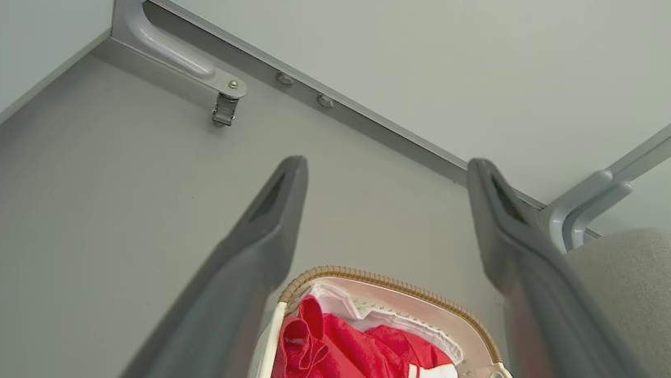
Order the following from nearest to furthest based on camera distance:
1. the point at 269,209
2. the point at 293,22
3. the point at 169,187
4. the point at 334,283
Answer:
the point at 269,209, the point at 334,283, the point at 169,187, the point at 293,22

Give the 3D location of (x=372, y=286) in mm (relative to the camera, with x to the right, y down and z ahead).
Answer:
(45, 114, 483)

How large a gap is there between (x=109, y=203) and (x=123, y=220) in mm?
30

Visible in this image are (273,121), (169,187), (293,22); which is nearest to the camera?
(169,187)

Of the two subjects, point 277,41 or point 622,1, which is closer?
point 622,1

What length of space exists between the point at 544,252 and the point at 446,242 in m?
0.735

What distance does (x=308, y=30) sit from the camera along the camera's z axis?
0.668 meters

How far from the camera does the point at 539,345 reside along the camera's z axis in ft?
0.213

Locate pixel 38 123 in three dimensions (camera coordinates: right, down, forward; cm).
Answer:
(-39.5, -8.8, 55.6)

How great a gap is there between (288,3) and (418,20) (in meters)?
0.215

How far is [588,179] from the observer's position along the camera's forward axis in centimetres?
79.9

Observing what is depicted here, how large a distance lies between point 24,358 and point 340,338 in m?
0.316

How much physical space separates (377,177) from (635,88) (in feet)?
1.617

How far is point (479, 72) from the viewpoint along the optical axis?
26.18 inches

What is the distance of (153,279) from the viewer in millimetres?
520

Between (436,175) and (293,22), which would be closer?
(293,22)

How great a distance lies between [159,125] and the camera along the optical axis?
637mm

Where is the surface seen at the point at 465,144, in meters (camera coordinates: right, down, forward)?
(0.268, -0.091, 0.792)

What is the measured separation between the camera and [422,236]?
760 millimetres

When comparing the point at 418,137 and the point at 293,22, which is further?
the point at 418,137

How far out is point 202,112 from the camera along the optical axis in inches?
26.93

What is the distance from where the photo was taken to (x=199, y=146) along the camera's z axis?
0.648m

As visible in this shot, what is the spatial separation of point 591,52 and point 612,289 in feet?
1.231
